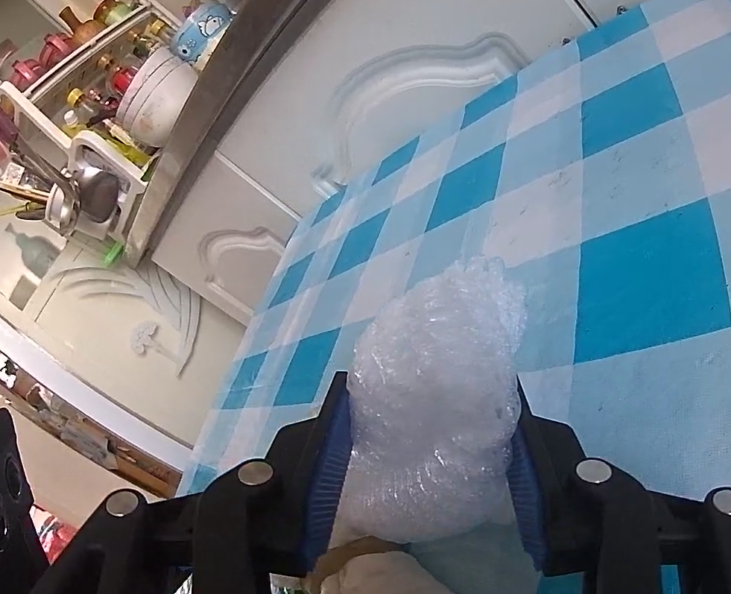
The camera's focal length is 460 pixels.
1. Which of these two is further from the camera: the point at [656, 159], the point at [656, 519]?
The point at [656, 159].
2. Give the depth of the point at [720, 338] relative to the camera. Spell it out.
Ten centimetres.
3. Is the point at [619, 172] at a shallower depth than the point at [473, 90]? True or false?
True.
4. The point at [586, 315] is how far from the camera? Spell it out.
Fifteen centimetres.
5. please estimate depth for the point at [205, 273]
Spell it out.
Eighty centimetres.
